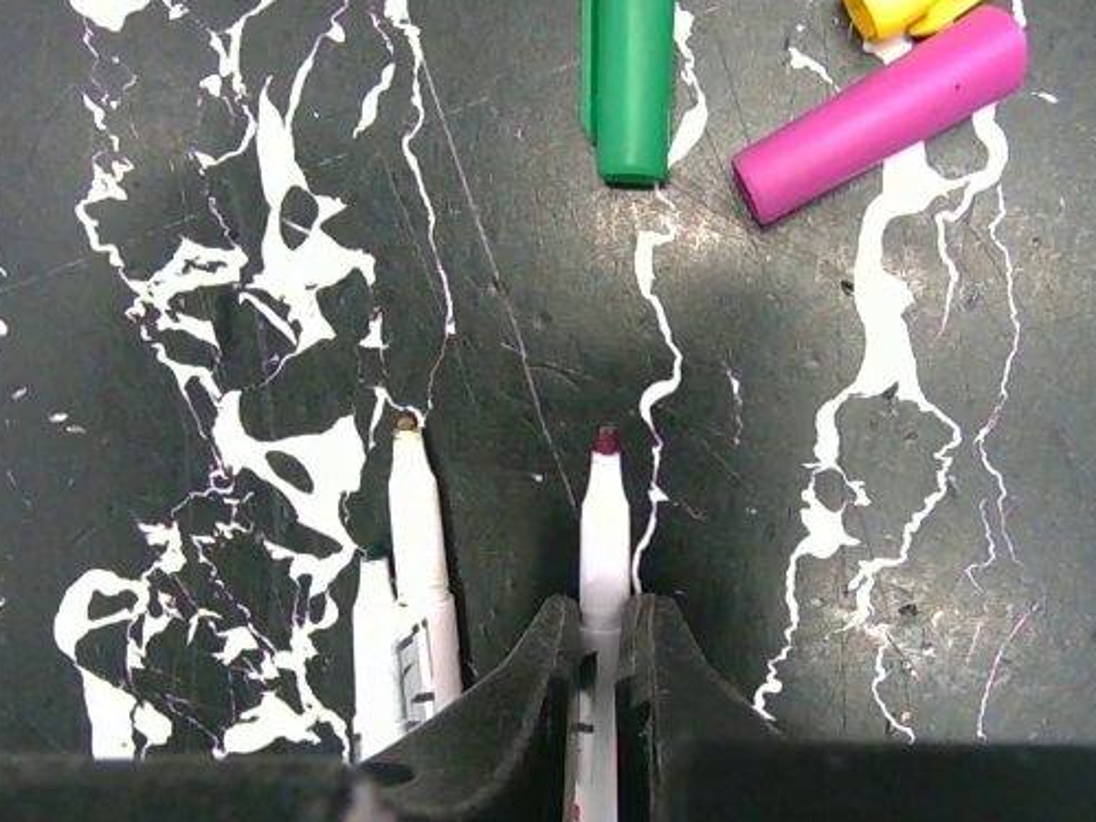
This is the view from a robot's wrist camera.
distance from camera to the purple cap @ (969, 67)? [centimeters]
Its depth is about 11.8 centimeters.
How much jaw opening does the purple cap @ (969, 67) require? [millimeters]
11 millimeters wide.
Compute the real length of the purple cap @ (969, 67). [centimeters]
It's 4.3 centimeters long.
